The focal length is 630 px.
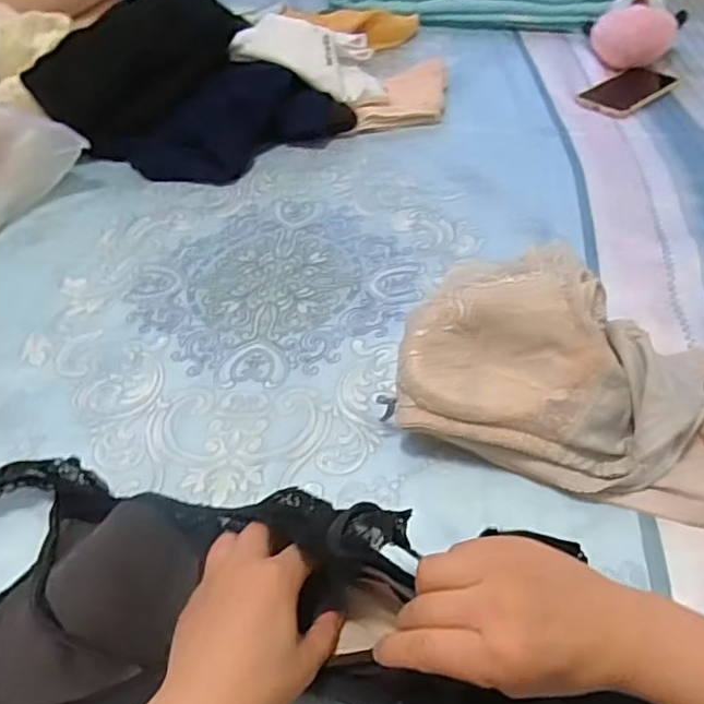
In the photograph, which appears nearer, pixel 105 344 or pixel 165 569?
pixel 165 569

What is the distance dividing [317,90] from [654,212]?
42.5 cm

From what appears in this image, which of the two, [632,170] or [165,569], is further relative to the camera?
[632,170]

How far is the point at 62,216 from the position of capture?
2.387 ft

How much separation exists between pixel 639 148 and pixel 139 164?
1.974 ft

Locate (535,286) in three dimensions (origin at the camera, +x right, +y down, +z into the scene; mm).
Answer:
(135, -47, 462)

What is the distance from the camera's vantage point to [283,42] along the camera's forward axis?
82.5 centimetres

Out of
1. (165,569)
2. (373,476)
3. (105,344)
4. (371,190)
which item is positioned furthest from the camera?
(371,190)

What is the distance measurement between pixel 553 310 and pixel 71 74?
66.9 centimetres

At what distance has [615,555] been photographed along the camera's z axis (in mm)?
421

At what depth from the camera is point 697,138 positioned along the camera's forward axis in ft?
2.580

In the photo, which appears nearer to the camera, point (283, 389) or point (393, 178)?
point (283, 389)

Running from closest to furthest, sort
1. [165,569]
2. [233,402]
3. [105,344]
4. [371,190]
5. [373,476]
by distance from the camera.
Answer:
[165,569] → [373,476] → [233,402] → [105,344] → [371,190]

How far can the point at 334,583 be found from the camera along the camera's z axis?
36.9cm

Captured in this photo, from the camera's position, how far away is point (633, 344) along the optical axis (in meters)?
0.457

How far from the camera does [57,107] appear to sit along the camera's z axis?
81.4 centimetres

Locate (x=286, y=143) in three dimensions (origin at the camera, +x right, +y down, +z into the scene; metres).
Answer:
(-0.079, -0.255, 0.807)

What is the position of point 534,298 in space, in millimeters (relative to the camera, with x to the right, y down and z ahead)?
(133, -38, 459)

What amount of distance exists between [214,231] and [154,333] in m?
0.155

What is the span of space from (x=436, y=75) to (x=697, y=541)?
2.254ft

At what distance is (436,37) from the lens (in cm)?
102.5

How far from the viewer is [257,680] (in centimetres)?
31.2

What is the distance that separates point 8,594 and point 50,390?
0.601 ft
